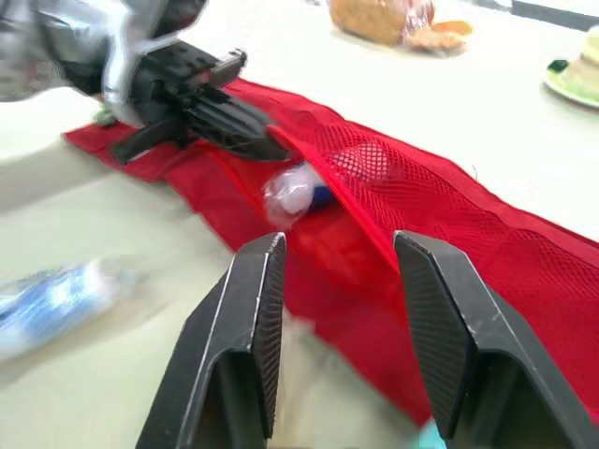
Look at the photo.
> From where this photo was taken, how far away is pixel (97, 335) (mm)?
189 mm
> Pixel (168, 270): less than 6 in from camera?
no
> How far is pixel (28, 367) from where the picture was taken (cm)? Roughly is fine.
18 cm
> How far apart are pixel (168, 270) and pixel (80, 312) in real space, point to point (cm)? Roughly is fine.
5 cm
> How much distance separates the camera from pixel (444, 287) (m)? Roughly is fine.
0.07 m
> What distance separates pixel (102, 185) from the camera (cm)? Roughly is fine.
27 cm
